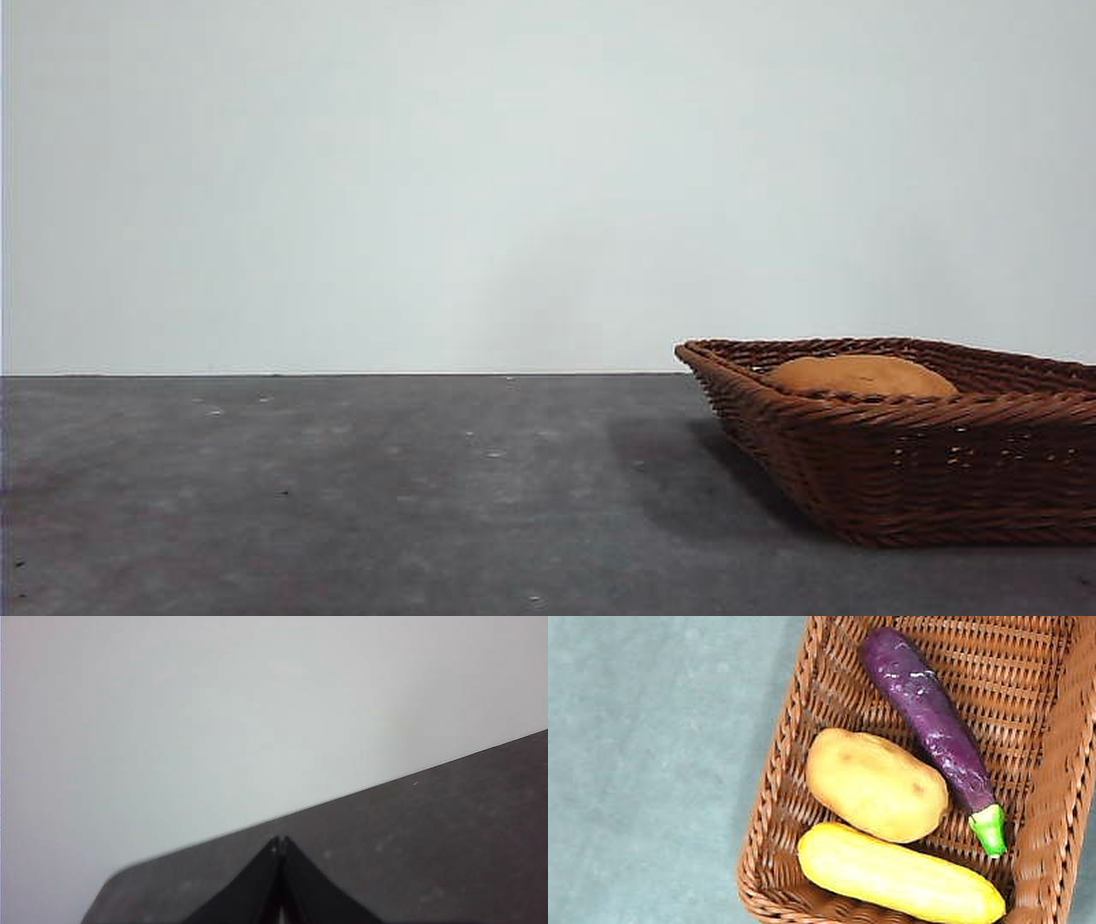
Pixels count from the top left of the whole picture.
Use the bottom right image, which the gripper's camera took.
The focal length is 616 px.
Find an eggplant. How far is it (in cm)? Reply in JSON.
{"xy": [929, 723], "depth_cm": 38.0}
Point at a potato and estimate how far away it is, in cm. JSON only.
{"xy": [875, 783], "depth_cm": 35.8}
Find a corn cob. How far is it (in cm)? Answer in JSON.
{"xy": [902, 875], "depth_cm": 36.5}
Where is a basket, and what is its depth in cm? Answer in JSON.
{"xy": [1073, 778], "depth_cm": 35.4}
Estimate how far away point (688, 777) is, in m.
0.452
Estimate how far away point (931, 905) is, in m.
0.363
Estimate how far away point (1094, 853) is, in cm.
40.4
